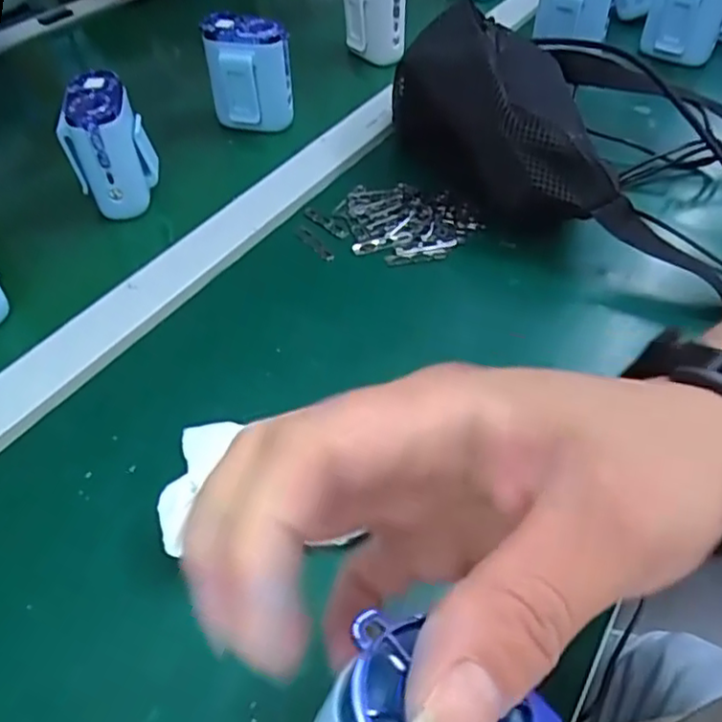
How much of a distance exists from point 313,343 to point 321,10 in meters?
0.781

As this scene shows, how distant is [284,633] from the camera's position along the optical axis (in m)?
0.115

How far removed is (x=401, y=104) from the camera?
0.504 meters

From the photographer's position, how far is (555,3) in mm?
584

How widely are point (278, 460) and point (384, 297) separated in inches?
11.42

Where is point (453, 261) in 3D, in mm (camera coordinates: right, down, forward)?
(63, -68, 433)

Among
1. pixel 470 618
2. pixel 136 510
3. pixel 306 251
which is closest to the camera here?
pixel 470 618

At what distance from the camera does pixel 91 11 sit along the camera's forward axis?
79.4 centimetres

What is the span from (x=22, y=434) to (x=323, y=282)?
200 mm

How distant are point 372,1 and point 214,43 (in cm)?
18.2

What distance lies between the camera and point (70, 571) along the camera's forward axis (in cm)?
28.8

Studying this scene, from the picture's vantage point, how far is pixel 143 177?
1.542 ft

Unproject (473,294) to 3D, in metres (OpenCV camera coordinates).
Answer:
(0.073, -0.043, 0.411)

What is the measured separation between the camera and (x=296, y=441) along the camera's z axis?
13.1cm

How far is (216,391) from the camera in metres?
0.357

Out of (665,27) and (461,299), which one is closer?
(461,299)

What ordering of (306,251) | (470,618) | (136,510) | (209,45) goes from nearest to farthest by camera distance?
1. (470,618)
2. (136,510)
3. (306,251)
4. (209,45)

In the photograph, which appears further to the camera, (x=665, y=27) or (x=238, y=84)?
(x=665, y=27)

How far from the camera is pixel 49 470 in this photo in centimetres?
32.5

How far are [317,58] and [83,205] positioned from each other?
0.333m

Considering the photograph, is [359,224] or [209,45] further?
[209,45]

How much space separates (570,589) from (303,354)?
0.900 ft

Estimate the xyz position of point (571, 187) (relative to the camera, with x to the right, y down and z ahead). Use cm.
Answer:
(13.4, -11.1, 40.4)
